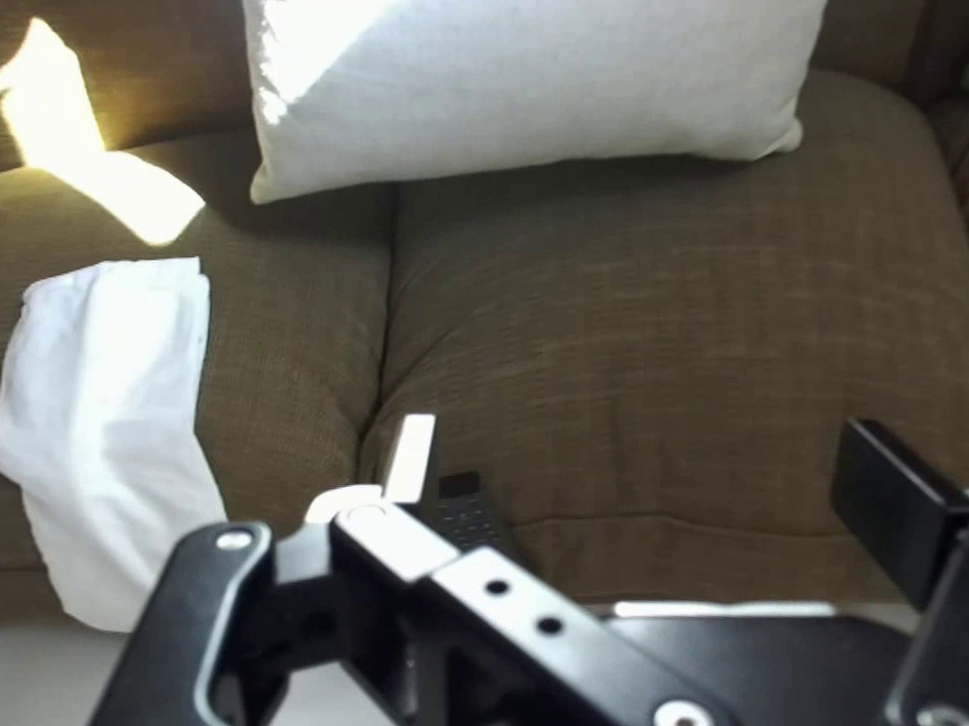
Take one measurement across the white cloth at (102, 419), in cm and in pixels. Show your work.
True size ~ 32.3 cm
Edge pixels: (92, 266), (118, 630)
Size in pixels = sqrt((118 - 92)**2 + (630 - 266)**2) = 365 px
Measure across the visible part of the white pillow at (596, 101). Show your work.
True size ~ 40.6 cm
Edge pixels: (254, 101), (795, 101)
Size in pixels = 795 - 254 = 541 px
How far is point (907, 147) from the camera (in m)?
0.669
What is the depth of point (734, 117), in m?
0.544
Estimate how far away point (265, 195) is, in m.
0.609
